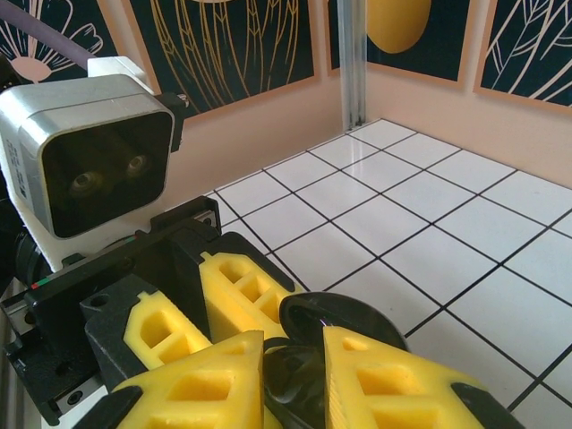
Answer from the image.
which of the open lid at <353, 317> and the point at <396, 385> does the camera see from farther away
the open lid at <353, 317>
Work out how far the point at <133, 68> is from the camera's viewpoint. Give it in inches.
5.4 inches
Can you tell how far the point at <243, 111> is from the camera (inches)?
26.8 inches
